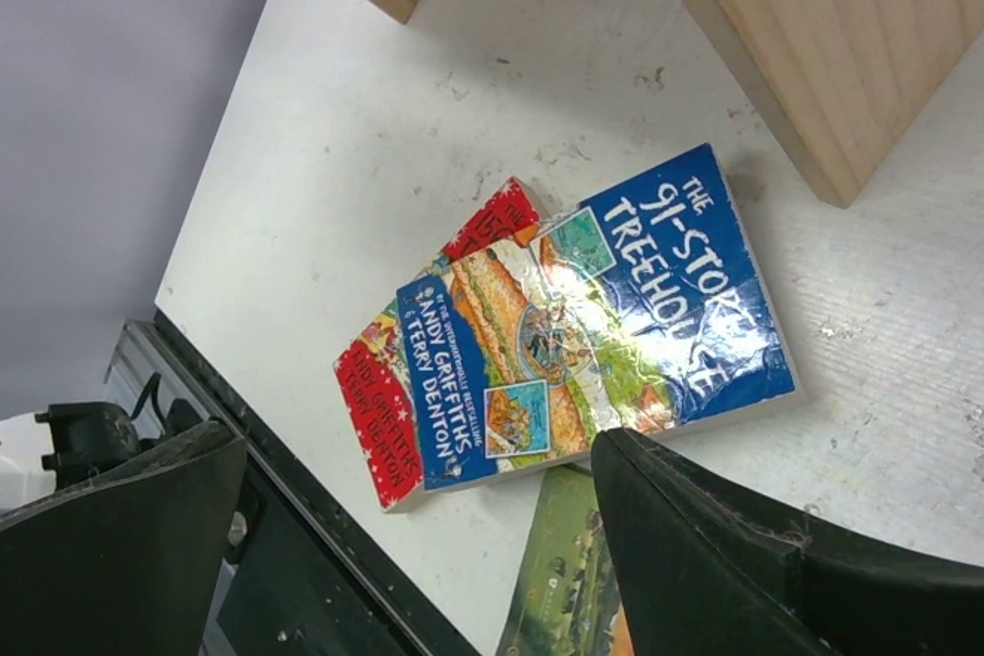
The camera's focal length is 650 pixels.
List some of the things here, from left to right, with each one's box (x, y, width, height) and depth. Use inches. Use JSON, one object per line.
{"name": "red paperback book", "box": [333, 177, 207, 335], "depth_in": 18.3}
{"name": "blue paperback book", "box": [397, 144, 401, 347], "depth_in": 12.3}

